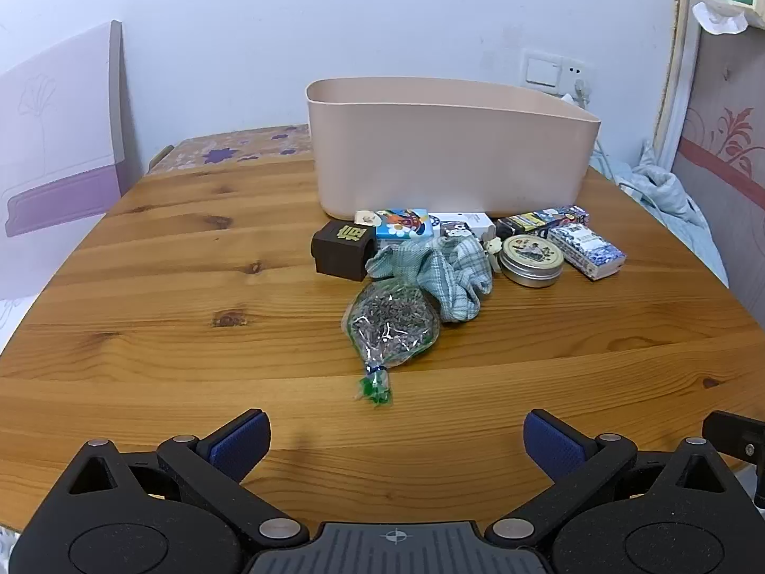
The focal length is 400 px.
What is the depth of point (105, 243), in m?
0.348
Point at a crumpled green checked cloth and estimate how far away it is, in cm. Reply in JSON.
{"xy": [441, 273], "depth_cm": 24.6}
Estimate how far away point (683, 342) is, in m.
0.258
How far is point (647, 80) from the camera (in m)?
0.651
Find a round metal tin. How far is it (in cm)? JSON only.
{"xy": [532, 260], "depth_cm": 29.2}
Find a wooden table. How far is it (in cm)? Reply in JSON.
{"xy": [186, 343], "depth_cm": 24.3}
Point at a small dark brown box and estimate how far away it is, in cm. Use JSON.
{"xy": [341, 250], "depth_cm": 28.5}
